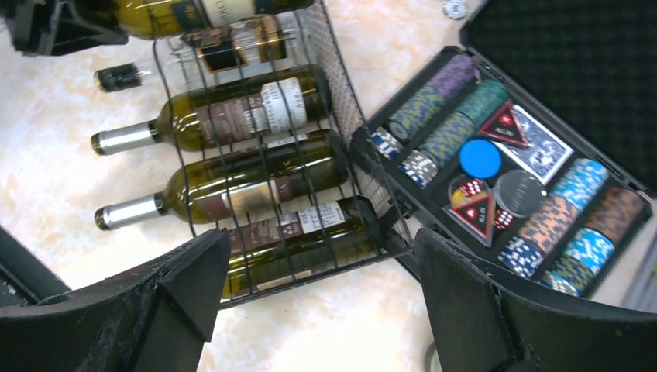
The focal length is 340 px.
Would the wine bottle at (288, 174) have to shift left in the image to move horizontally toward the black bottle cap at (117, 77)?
Yes.
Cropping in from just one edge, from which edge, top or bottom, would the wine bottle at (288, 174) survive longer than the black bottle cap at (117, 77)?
Top.
